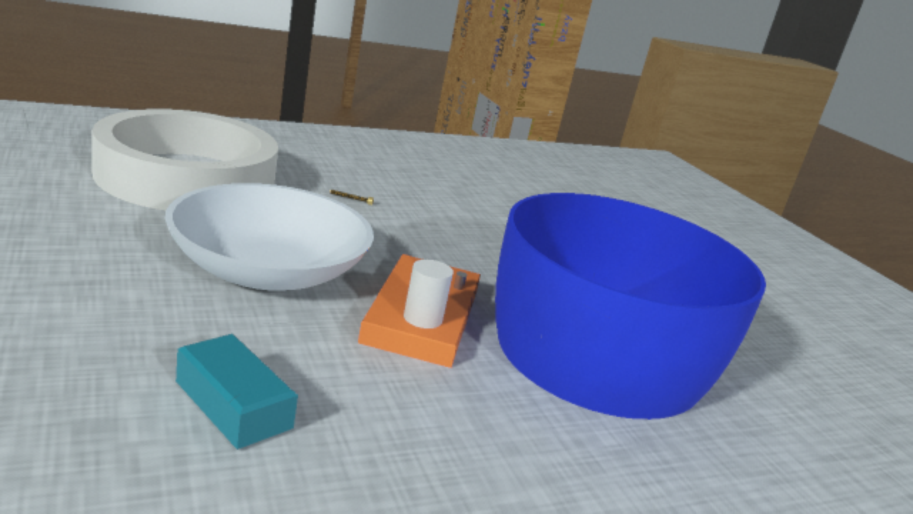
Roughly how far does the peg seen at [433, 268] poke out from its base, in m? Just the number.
0.023
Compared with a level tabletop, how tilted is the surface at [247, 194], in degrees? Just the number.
63
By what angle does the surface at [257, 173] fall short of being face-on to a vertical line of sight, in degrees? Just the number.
90
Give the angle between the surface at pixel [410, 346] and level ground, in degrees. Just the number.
90
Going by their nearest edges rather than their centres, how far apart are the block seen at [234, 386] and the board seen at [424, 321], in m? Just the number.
0.052
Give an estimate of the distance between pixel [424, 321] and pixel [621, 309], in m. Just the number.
0.080
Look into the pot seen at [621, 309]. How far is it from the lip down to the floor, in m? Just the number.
0.048
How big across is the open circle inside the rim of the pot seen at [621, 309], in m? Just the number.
0.103
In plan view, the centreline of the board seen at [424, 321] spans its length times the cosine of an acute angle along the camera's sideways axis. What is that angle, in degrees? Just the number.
80
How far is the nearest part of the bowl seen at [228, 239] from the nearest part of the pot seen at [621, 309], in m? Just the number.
0.057
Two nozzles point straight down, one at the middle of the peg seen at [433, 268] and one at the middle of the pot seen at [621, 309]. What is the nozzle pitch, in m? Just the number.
0.081
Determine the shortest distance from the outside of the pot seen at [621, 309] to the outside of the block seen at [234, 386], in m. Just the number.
0.095
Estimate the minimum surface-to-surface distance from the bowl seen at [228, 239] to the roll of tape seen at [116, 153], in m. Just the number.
0.017
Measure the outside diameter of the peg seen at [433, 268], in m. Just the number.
0.016
